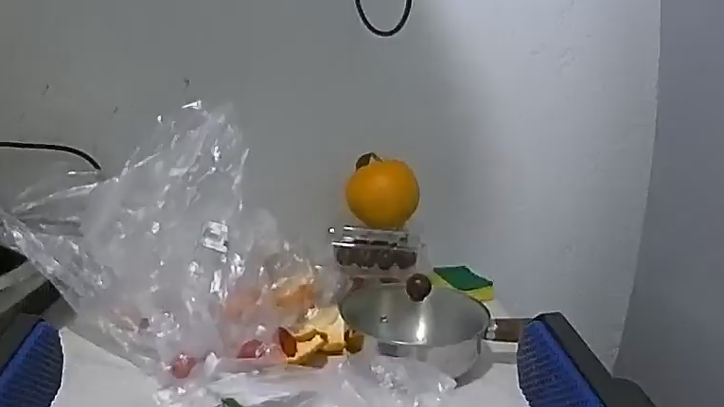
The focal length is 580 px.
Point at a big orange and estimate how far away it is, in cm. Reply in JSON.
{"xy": [380, 191], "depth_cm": 73.8}
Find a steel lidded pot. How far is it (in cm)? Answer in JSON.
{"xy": [416, 327], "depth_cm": 61.5}
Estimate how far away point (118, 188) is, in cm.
55.8
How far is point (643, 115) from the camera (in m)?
0.84
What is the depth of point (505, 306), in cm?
89.1
